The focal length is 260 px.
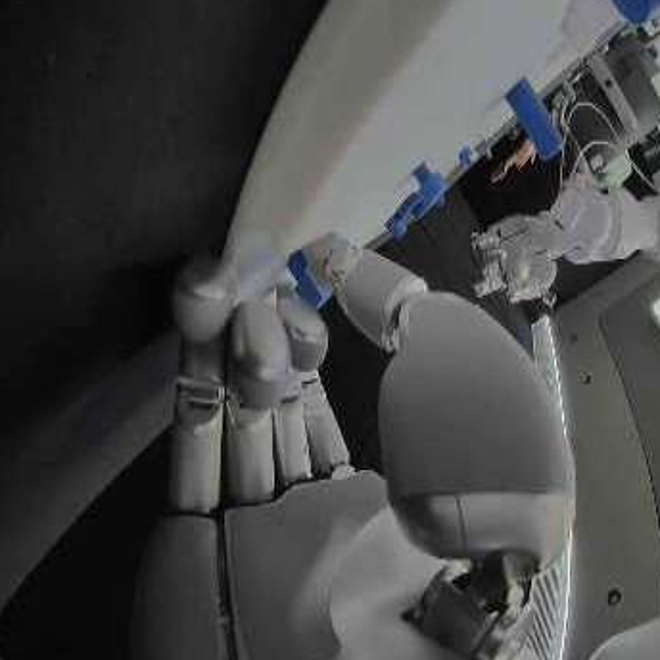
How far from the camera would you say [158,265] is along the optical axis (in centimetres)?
6.7

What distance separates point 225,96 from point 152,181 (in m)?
0.02

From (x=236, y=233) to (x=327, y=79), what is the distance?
0.04m

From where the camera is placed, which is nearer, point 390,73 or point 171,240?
point 390,73

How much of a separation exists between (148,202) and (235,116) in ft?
0.08

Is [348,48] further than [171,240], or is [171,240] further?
[171,240]

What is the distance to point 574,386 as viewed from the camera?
196.5 cm

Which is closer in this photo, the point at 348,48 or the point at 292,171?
the point at 348,48

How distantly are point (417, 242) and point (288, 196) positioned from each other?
145.1cm

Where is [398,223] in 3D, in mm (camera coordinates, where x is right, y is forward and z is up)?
(75, 271, 95)

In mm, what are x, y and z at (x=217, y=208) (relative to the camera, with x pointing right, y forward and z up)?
(-33, 69, 28)

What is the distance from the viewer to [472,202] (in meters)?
2.46

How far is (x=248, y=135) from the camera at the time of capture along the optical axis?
0.05 metres

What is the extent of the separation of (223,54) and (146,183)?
0.084 feet

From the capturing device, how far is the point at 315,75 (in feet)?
0.13

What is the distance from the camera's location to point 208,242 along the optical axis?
0.08 meters

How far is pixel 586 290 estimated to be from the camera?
6.989 feet

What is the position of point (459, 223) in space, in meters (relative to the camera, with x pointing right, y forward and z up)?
(1.107, 1.978, 0.742)

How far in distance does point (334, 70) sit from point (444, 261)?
1.67 metres

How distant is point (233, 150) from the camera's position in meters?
0.06

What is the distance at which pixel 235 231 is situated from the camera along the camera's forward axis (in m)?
0.07
